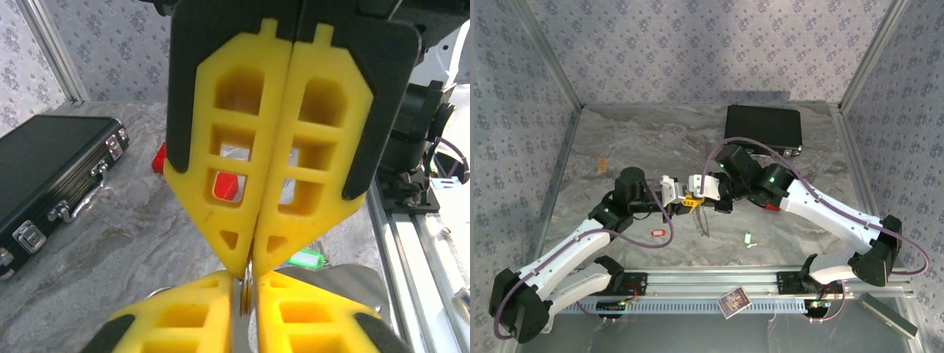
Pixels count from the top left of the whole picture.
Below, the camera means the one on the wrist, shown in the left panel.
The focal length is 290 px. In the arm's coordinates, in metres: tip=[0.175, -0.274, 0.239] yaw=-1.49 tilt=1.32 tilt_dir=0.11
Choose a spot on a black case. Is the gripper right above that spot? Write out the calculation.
Black case: at (51, 176)
Where the gripper would land: (242, 285)
Error right in the picture ~ -0.289 m
Error up in the picture ~ 0.259 m
Picture right, in the arm's axes = (cos(yaw), sin(yaw)) = (cos(-1.49), sin(-1.49)) = (0.081, -0.997)
Picture up, in the arm's axes = (-sin(yaw), cos(yaw)) = (0.997, 0.081)
Move = error right * picture right + error up * picture up = -0.289 * (0.081, -0.997) + 0.259 * (0.997, 0.081) = (0.235, 0.309) m
Target = tip + move = (0.175, -0.274) + (0.235, 0.309) = (0.410, 0.035) m
Distance to move = sqrt(0.235**2 + 0.309**2) = 0.388 m
Lined up (within 0.02 m)? 0.388 >= 0.02, so no
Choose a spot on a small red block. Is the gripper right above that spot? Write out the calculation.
Small red block: at (158, 156)
Where the gripper would land: (242, 285)
Error right in the picture ~ -0.169 m
Error up in the picture ~ 0.354 m
Picture right, in the arm's axes = (cos(yaw), sin(yaw)) = (cos(-1.49), sin(-1.49)) = (0.081, -0.997)
Picture up, in the arm's axes = (-sin(yaw), cos(yaw)) = (0.997, 0.081)
Move = error right * picture right + error up * picture up = -0.169 * (0.081, -0.997) + 0.354 * (0.997, 0.081) = (0.339, 0.197) m
Target = tip + move = (0.175, -0.274) + (0.339, 0.197) = (0.514, -0.077) m
Distance to move = sqrt(0.339**2 + 0.197**2) = 0.392 m
Lined up (within 0.02 m)? 0.392 >= 0.02, so no
